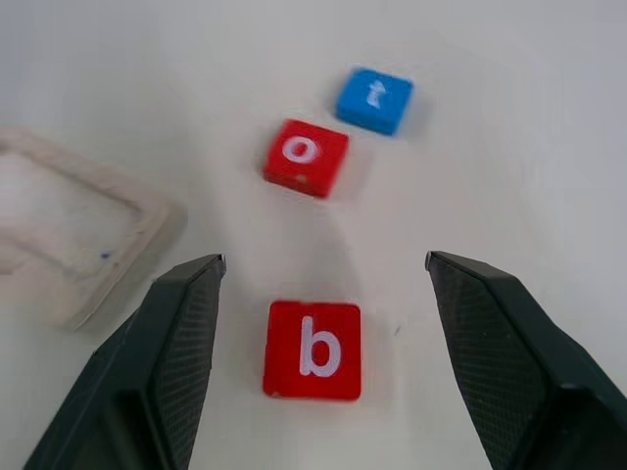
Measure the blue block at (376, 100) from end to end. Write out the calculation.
Physical span ≈ 3.0 cm
Opposite edges: (344, 90), (403, 110)
Apparent span = √((403 − 344)² + (110 − 90)²) = 62 px
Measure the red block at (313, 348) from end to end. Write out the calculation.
Physical span ≈ 3.2 cm
Opposite edges: (311, 397), (316, 303)
Apparent span = √((316 − 311)² + (397 − 303)²) = 94 px
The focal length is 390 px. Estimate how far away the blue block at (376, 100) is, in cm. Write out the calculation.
Distance from the camera = focal length × physical span ÷ apparent span = 390 × 3.0 ÷ 62 = 18.9 cm
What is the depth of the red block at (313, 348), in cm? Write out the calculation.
Distance from the camera = focal length × physical span ÷ apparent span = 390 × 3.2 ÷ 94 = 13.3 cm
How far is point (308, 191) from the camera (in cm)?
16.8
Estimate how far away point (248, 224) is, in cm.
16.2
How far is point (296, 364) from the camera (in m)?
0.129
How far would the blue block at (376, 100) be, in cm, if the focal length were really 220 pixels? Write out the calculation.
Distance from the camera = focal length × physical span ÷ apparent span = 220 × 3.0 ÷ 62 = 10.6 cm
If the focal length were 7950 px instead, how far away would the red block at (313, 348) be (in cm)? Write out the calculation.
Distance from the camera = focal length × physical span ÷ apparent span = 7950 × 3.2 ÷ 94 = 270.6 cm
